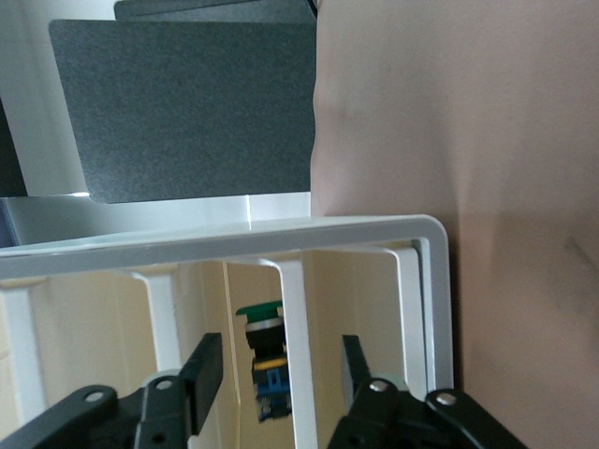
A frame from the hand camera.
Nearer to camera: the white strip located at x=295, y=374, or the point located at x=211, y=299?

The white strip.

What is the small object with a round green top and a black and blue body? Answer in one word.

Button

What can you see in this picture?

My black gripper fingers are over a pale, divided container holding a green-topped part, with dark grey panels and a plain brownish surface nearby.

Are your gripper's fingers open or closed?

They are open.

